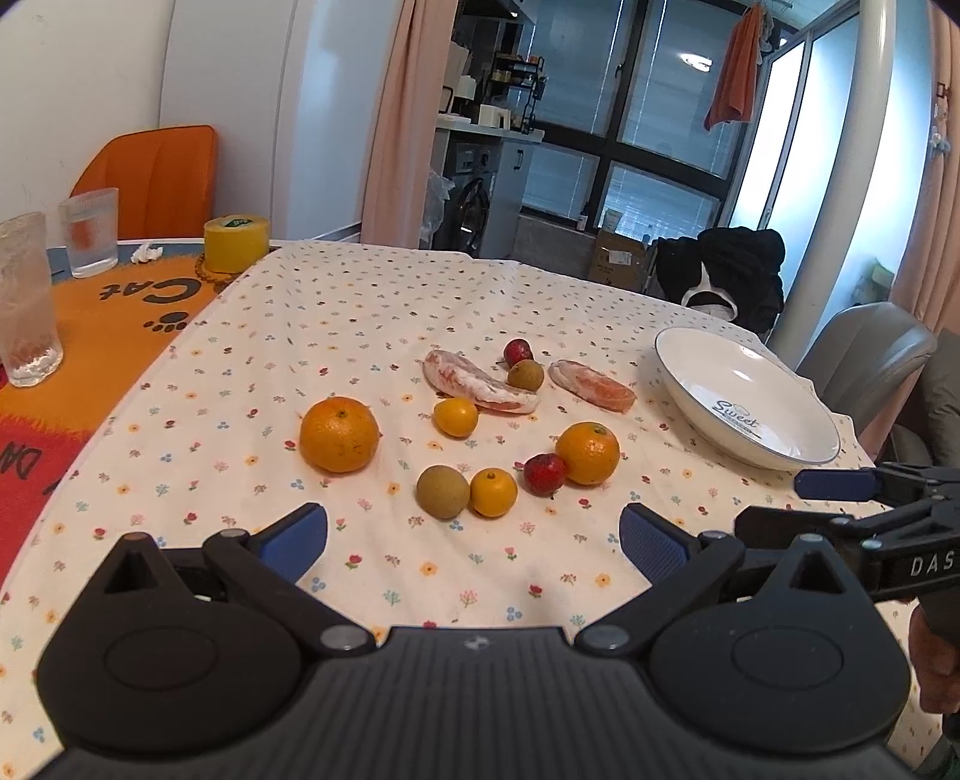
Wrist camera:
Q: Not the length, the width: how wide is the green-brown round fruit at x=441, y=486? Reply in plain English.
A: For the green-brown round fruit at x=441, y=486, the width is 28 millimeters.
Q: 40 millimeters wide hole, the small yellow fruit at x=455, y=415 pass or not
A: yes
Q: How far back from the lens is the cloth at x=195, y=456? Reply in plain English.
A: The depth of the cloth at x=195, y=456 is 217 millimeters.
